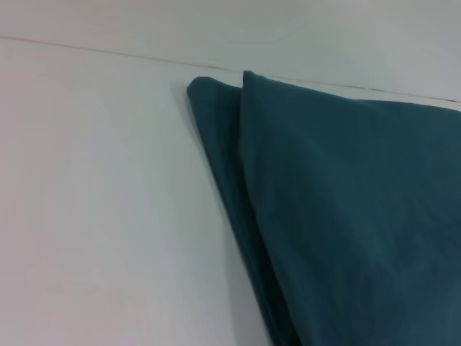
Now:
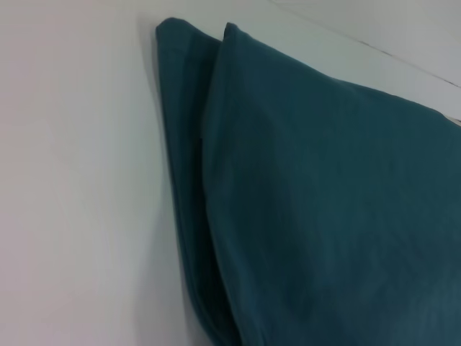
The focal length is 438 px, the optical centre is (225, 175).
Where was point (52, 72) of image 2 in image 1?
[31, 198]
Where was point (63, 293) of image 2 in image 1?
out of view
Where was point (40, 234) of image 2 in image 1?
out of view
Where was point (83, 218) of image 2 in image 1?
out of view
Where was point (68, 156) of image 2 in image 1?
[55, 283]
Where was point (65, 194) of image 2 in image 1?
[55, 326]
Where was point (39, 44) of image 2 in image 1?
[15, 173]
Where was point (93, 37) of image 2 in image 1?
[70, 152]
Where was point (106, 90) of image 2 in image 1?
[89, 202]
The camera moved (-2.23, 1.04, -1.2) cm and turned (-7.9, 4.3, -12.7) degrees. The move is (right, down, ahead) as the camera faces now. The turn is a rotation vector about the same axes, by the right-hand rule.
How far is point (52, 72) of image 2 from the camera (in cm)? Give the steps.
Same point in image 1: (31, 198)
Lens distortion: small
Without the rotation = (31, 198) rotated by (7.9, -4.3, 12.7) degrees = (-5, 89)
Disparity in x = -5 - 52 = -57 px
Pixels from centre = -5 - 225 = -230 px
Depth = (focal length * move right - pixels from centre * move ahead) / disparity = (438 * (-2.23) - (-230) * (-1.2)) / (-57) = (-976.74 - 276) / (-57) = -1252.74 / (-57) = 22.0 cm
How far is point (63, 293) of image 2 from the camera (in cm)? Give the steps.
Same point in image 1: out of view, so can't triangulate
Estimated depth ~ 17.6 cm
